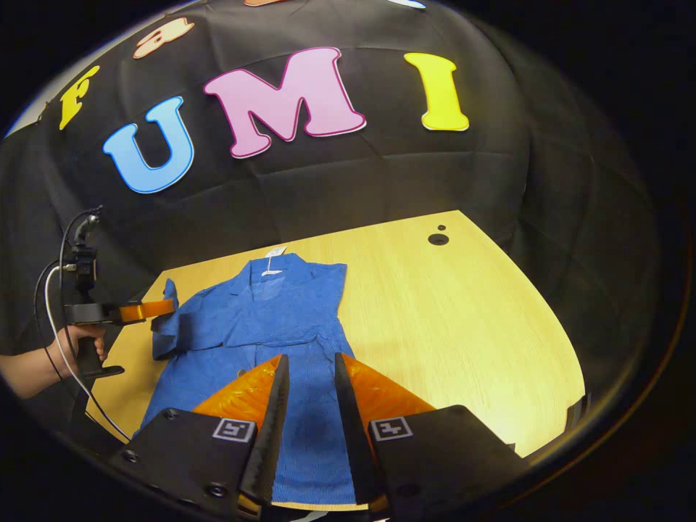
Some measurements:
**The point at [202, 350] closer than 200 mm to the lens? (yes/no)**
no

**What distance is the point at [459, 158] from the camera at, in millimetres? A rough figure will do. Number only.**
584

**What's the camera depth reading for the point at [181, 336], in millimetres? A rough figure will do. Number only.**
409

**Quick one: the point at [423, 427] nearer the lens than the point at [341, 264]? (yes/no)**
yes

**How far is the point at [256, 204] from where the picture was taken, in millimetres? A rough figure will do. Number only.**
628

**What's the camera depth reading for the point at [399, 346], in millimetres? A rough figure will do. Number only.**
341

